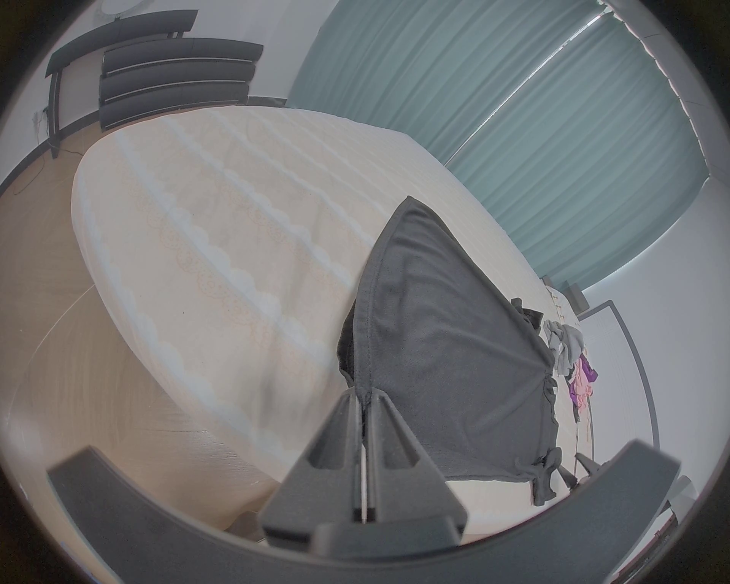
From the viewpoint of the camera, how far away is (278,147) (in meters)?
0.246

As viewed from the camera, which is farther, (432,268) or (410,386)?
(432,268)

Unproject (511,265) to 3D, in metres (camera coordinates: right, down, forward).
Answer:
(0.595, -0.108, 0.678)

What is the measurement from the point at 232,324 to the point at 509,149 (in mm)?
1785

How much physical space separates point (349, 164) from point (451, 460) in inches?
18.02

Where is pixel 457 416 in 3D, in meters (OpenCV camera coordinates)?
(0.098, 0.131, 0.174)

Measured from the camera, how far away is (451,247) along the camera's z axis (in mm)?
335

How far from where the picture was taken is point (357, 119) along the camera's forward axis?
1.357 metres

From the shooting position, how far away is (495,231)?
2.761 feet

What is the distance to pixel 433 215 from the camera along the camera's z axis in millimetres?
347

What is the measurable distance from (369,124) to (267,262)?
1.838m

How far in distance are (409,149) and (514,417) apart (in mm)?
990

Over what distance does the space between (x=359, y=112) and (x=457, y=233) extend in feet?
5.433

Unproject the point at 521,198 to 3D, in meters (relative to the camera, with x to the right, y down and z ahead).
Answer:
(1.209, -0.718, 1.174)

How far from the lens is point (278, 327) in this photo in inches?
5.40

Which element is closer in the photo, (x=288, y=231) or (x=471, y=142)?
(x=288, y=231)

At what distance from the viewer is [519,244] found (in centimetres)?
138.1

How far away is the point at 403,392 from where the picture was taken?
156 millimetres

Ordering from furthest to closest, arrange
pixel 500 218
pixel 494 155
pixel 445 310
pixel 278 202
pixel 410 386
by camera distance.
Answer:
1. pixel 500 218
2. pixel 494 155
3. pixel 445 310
4. pixel 278 202
5. pixel 410 386

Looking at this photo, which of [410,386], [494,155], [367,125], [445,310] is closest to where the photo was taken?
[410,386]

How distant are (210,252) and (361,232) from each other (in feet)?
0.555

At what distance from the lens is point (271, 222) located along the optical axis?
17.6 cm
